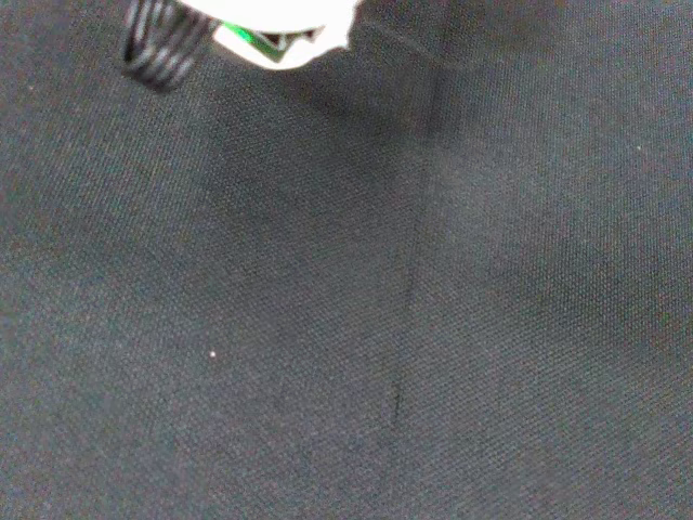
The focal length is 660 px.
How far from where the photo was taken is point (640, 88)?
15.4 cm

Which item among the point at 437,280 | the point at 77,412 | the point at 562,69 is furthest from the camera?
the point at 562,69

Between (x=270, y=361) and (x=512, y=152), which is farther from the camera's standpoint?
(x=512, y=152)

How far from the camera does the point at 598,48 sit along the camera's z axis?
6.14 inches

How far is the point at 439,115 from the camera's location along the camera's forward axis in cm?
13.8

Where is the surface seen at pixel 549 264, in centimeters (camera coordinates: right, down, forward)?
(3.9, 0.1, 13.1)

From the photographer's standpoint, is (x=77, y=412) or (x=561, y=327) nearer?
(x=77, y=412)

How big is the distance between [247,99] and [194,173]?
0.064ft

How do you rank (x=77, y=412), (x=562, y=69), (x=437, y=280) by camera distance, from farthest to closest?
(x=562, y=69), (x=437, y=280), (x=77, y=412)

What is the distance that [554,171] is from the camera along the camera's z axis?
0.140 metres

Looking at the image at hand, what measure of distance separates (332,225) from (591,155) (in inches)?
2.41

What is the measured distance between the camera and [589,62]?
0.504 ft

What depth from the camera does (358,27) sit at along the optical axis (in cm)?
14.2

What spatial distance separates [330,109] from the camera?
13.2 cm

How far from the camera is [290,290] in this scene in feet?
0.382

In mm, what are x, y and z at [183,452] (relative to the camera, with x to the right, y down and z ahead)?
(-26, 30, 103)

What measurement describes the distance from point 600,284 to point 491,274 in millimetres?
23

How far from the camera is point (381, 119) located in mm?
134

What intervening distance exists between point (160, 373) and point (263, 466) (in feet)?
0.073

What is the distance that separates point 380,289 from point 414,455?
0.029 m

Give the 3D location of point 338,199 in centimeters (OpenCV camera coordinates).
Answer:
(-0.2, -1.2, 12.5)

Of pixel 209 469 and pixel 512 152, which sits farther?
pixel 512 152

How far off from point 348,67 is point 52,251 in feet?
0.223
